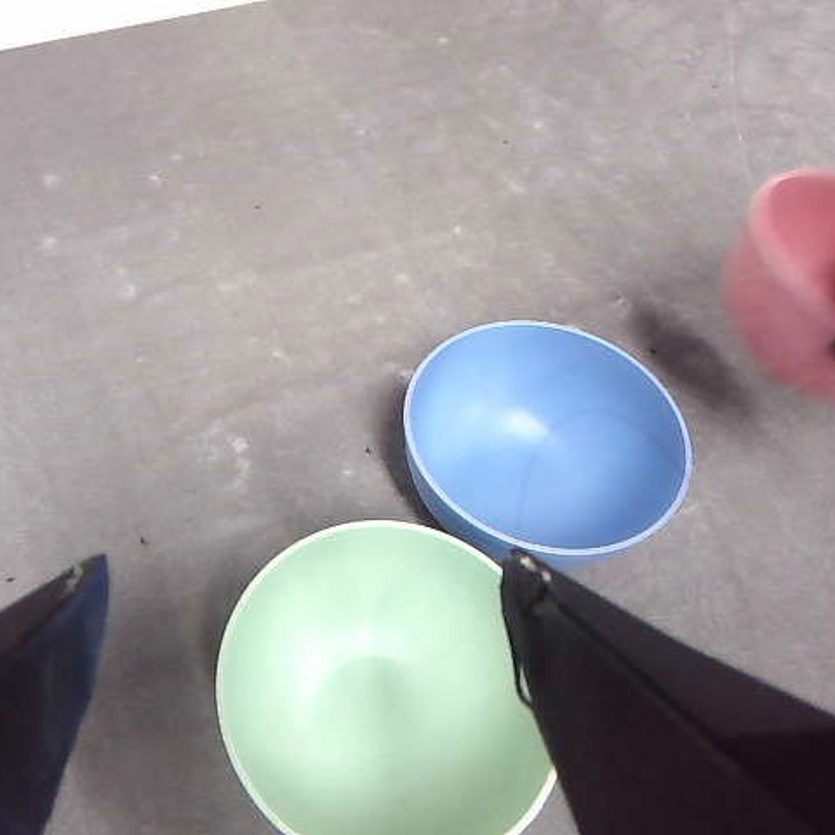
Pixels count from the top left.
Operator: Give the pixel coordinates of the red bowl.
Robot: (x=790, y=287)
Operator: distance left right from fingers to the green bowl at pixel (x=371, y=688)?
Robot: 3 centimetres right
